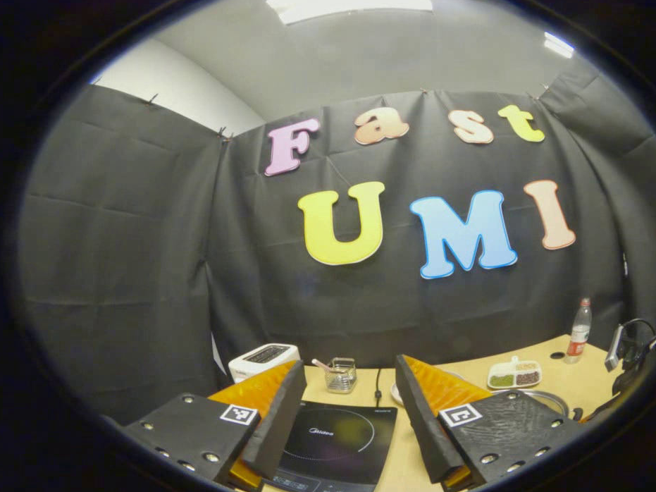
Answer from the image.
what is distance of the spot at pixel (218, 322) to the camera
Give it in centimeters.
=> I'd estimate 91.5 cm.
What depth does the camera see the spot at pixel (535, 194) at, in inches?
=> Depth: 22.4 in.
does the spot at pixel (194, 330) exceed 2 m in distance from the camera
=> no
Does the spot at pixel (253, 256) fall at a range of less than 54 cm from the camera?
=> no
